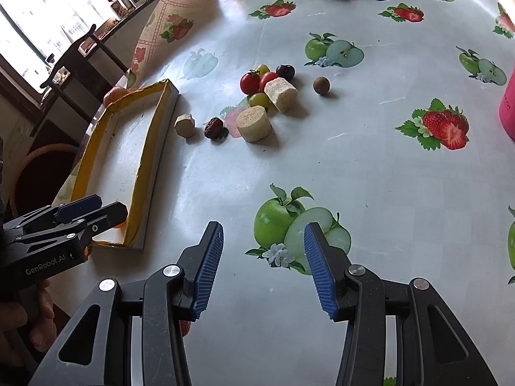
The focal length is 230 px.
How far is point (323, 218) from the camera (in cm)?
19.3
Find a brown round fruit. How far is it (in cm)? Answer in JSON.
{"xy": [214, 127], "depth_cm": 28.8}
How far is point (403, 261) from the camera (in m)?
0.148
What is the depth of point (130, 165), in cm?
33.7
